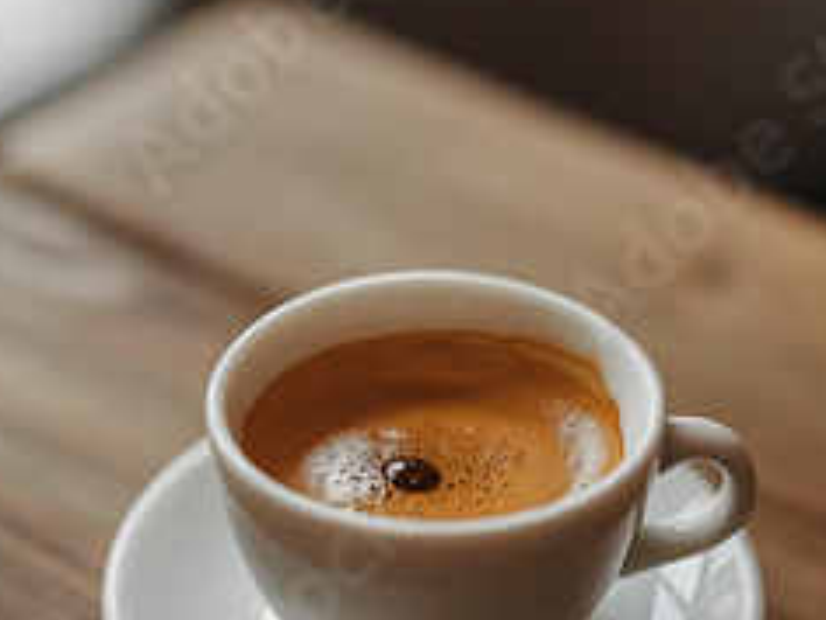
Could you estimate how far the coffee crema is from the camera? -> Relative to the camera, the coffee crema sits at a depth of 24 inches.
the depth at the cup handle? -> The picture puts the cup handle at a depth of 24 inches.
Estimate the distance between the camera and the inner rim of cup at pixel [432, 313]. -> The inner rim of cup at pixel [432, 313] lies at roughly 24 inches from the camera.
Please determine how far apart the cup handle at pixel [705, 513] and the white ceramic cup at pixel [467, 565] are. -> Going straight from the cup handle at pixel [705, 513] to the white ceramic cup at pixel [467, 565] covers 3 inches.
distance from the coffee crema at pixel [435, 425] to the inner rim of cup at pixel [432, 313]? -> The vector from the coffee crema at pixel [435, 425] to the inner rim of cup at pixel [432, 313] has a length of 1 inch.
Between the point at [215, 71] and the point at [477, 359], what's the distance? -> distance from the point at [215, 71] to the point at [477, 359] is roughly 8 inches
How far is the white ceramic cup at pixel [467, 565] from me, looking through this camera? -> The z-distance from the camera to the white ceramic cup at pixel [467, 565] is 22 inches.
How far is the point at [432, 439] from where the picture was taken? -> The distance between the lens and the point at [432, 439] is 23 inches.
